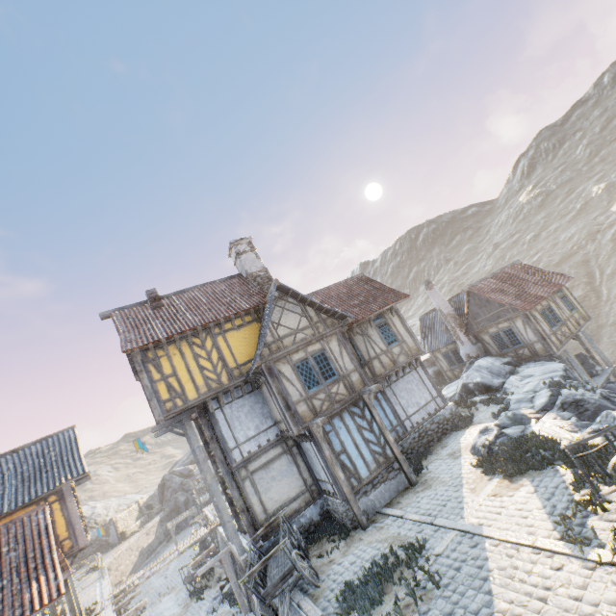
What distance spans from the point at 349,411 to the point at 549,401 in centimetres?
798

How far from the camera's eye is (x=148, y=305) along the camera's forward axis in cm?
1548

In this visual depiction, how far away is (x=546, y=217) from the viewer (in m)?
70.9

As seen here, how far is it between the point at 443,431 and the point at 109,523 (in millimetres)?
45506

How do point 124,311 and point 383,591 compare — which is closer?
point 383,591

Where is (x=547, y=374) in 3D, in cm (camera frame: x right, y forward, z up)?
(1176, 1514, -329)

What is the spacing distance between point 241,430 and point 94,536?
4130cm

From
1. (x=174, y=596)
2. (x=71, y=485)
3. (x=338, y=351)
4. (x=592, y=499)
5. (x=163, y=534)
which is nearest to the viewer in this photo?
(x=592, y=499)

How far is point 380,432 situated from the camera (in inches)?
504

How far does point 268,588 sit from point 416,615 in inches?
191

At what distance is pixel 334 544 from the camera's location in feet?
36.7

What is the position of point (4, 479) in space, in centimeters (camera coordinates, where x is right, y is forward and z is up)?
(-1497, 1518, -847)

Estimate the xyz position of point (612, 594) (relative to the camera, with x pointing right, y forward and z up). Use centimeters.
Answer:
(500, 505, -470)

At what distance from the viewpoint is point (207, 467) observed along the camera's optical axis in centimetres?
1251

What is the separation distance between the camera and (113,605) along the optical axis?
696 inches

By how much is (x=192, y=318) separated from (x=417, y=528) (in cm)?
1183

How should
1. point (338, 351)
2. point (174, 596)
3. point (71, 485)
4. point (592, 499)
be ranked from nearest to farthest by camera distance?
point (592, 499) → point (338, 351) → point (71, 485) → point (174, 596)

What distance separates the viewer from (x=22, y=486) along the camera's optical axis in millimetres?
15047

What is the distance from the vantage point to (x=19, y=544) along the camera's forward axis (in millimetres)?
11219

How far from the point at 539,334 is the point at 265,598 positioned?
19536 millimetres

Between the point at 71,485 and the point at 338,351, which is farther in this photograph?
the point at 71,485

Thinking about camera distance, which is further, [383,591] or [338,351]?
[338,351]

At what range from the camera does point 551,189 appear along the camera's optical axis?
7875 cm
